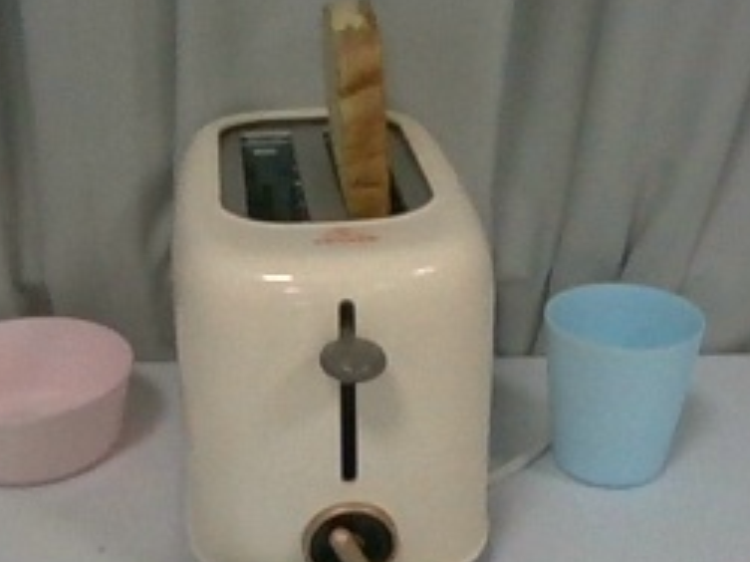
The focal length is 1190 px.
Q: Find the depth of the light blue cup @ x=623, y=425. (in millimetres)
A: 575 millimeters.
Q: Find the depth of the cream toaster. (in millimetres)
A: 447 millimeters.
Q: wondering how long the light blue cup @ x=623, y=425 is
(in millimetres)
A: 103 millimeters.
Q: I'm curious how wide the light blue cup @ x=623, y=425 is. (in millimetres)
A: 64 millimeters.
